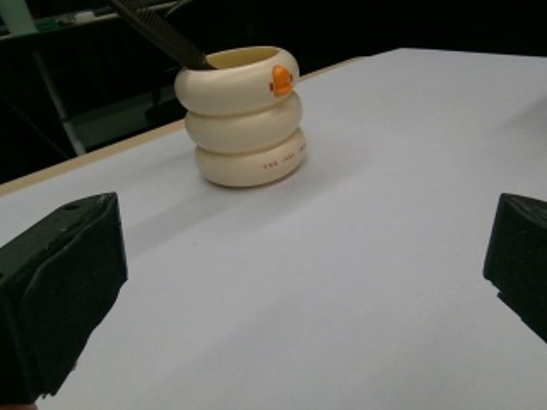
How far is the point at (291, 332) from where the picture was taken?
The point at (291, 332) sits about 19.3 centimetres away.
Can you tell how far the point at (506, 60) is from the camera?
The camera is 55.8 centimetres from the point at (506, 60).
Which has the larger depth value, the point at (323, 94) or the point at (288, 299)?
The point at (323, 94) sits farther back.
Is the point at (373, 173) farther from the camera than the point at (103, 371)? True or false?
true
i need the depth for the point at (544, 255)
Approximately 7.2 centimetres.
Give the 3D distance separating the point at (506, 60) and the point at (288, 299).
It's about 56.3 centimetres.
